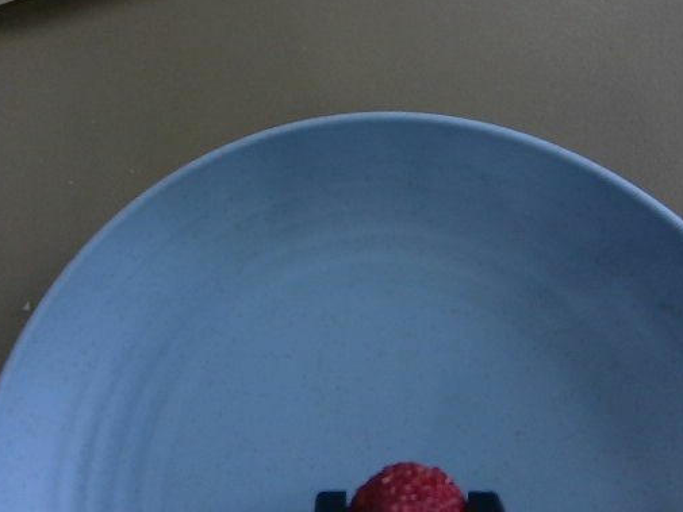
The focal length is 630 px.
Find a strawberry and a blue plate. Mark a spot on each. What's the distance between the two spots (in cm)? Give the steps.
Strawberry: pixel (403, 485), depth ≈ 12.8 cm
Blue plate: pixel (349, 295), depth ≈ 19.3 cm
Difference in the image plane ≈ 3.0 cm
Depth difference = 19.3 − 12.8 = 6.5 cm
Total distance = √(difference in the image plane² + depth difference²) = √(3.0² + 6.5²) = 7.2 cm
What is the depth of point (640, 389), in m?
0.170
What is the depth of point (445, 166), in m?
0.179
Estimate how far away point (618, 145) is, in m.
0.189
